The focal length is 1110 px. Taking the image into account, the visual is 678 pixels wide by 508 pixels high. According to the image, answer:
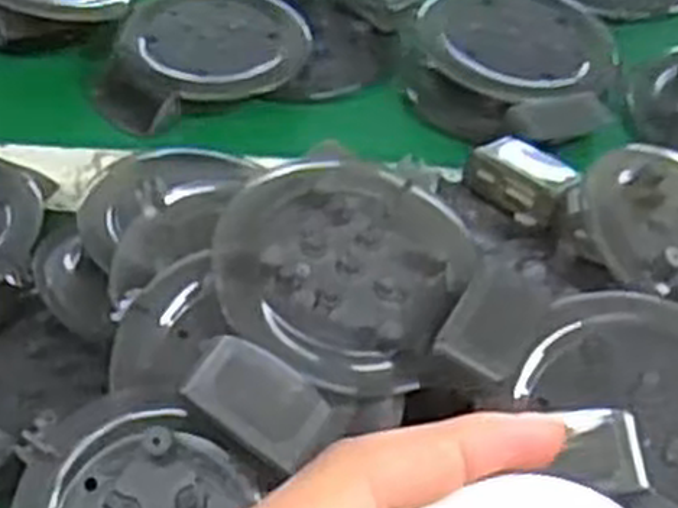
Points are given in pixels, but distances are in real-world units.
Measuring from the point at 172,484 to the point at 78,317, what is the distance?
0.080 meters

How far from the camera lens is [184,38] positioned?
1.695ft

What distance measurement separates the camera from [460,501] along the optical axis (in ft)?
0.770

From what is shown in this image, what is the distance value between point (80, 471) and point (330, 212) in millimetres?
119

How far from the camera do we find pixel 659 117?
20.18 inches

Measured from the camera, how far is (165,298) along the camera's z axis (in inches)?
13.97

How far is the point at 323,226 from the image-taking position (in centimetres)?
37.5

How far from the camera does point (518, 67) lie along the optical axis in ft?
1.677

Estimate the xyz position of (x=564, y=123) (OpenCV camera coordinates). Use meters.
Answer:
(0.097, -0.056, 0.499)

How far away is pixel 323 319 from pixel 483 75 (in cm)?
19.1

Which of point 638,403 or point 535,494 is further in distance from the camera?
point 638,403

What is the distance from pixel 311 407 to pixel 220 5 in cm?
27.7

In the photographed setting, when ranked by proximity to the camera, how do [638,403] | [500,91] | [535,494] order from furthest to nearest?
[500,91] → [638,403] → [535,494]

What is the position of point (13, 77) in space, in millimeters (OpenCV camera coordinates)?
(-168, -91, 560)

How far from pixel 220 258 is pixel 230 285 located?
0.010 meters

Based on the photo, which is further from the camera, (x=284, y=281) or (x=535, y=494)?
(x=284, y=281)

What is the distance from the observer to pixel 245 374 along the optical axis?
0.318 metres

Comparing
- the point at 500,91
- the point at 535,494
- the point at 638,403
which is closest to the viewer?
the point at 535,494

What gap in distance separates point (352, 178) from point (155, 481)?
127 mm

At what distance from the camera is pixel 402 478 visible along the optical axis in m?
0.225

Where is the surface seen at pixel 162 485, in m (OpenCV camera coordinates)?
(-0.052, 0.069, 0.326)

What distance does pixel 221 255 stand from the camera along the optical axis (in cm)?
35.8
